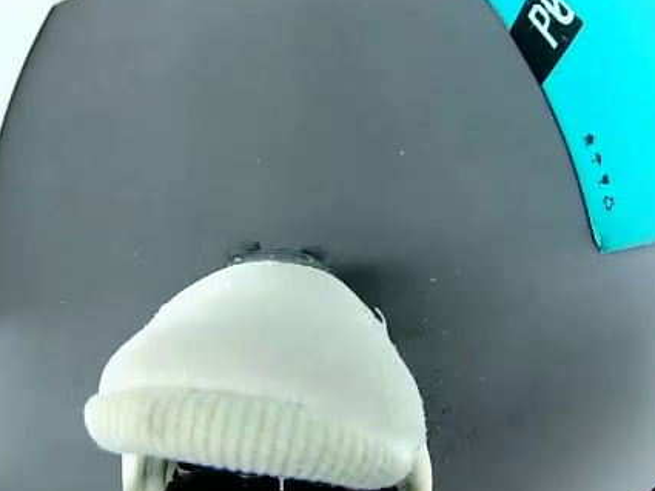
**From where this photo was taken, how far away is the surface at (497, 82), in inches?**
About 7.2 in.

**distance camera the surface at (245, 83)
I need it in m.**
About 0.161 m.

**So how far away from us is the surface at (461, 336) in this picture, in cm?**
About 14.6 cm.

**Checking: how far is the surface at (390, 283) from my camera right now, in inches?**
About 5.8 in.

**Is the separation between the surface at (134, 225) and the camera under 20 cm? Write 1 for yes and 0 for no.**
1

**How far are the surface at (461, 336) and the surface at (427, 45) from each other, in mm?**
About 180 mm.

